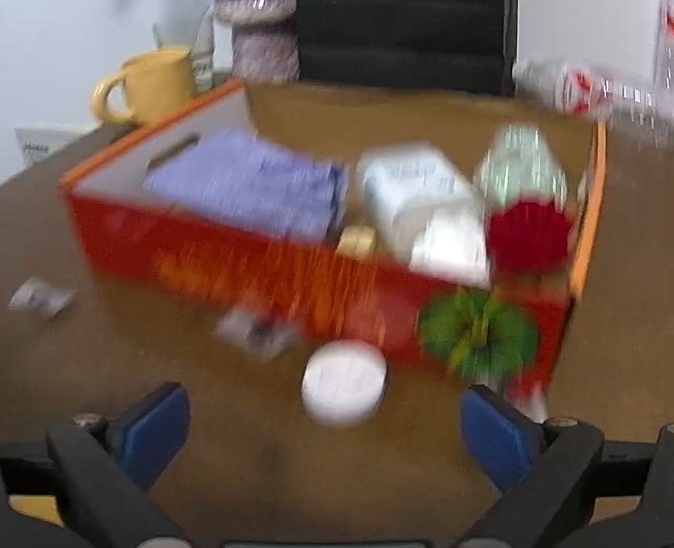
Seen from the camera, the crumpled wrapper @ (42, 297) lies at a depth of three hundred fifty-four millimetres.
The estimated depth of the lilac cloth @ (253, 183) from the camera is three hundred sixty-six millimetres.
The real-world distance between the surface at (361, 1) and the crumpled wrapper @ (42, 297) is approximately four hundred sixty-five millimetres.
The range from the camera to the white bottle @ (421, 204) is three hundred thirty-seven millimetres.
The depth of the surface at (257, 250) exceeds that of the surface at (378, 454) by thirty-six millimetres.
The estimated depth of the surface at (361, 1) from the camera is five hundred seventy-three millimetres.
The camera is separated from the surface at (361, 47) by six hundred two millimetres.
